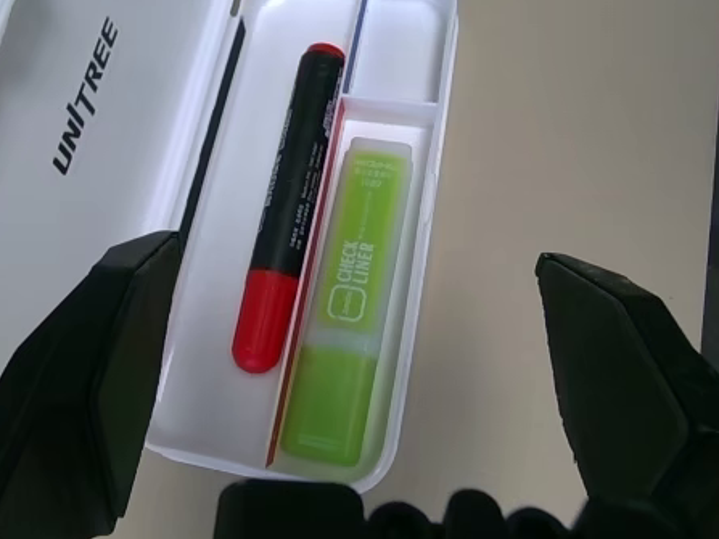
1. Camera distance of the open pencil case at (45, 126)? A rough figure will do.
7 inches
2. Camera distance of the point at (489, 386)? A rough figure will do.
8 inches
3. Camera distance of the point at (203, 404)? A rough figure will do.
8 inches
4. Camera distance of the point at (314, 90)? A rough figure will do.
9 inches
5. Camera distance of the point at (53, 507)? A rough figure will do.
3 inches
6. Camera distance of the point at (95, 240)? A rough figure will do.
8 inches
